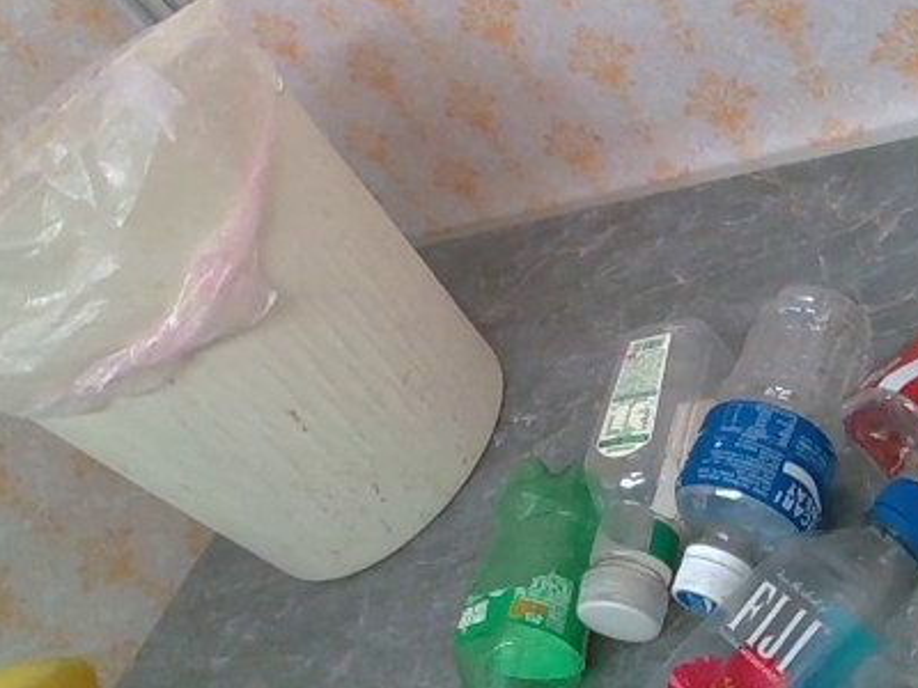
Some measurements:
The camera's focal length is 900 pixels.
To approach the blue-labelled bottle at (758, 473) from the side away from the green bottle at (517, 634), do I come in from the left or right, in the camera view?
right

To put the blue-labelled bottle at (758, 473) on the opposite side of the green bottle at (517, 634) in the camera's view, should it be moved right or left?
left

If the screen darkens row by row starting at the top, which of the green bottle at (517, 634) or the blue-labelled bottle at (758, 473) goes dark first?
the blue-labelled bottle

